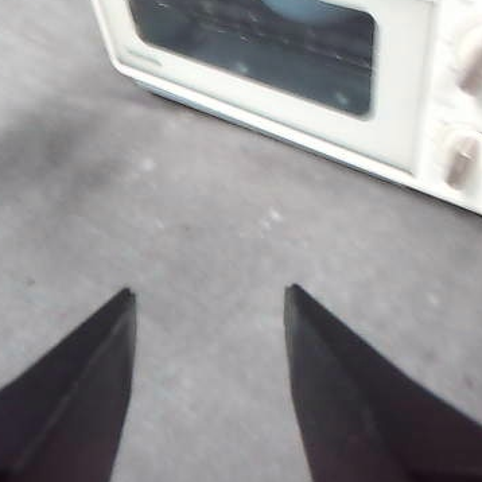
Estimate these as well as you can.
The left/right gap between the gripper fingers and the oven at (304, 42) measures 6.6 centimetres right.
Along where the gripper points, the separation between its tips and the oven at (304, 42) is 30.9 centimetres.
